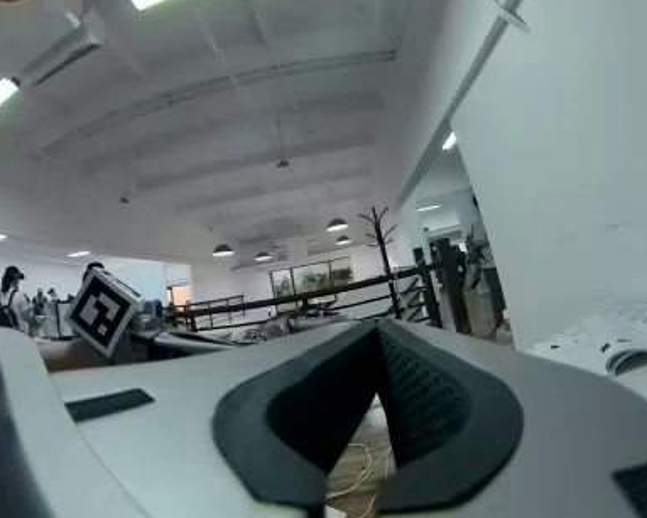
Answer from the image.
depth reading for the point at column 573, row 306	0.9 meters.
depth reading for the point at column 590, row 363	0.4 meters.
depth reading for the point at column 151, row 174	4.5 meters.
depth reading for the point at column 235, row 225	6.0 meters.
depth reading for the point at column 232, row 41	1.9 meters.
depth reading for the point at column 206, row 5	1.5 meters.
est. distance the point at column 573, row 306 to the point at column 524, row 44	1.3 meters.
